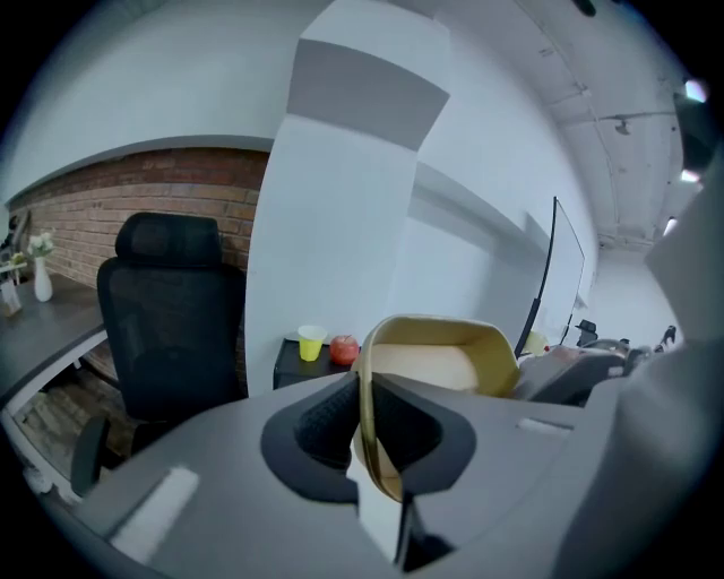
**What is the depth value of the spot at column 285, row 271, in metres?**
0.440 metres.

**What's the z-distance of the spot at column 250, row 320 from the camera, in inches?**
17.6 inches.

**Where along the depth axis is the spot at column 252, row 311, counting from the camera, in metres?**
0.442 metres.

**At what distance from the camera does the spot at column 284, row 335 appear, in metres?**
0.480 metres.

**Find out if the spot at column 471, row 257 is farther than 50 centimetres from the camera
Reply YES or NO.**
YES.

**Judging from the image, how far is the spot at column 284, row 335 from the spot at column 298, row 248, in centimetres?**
26.1 centimetres.

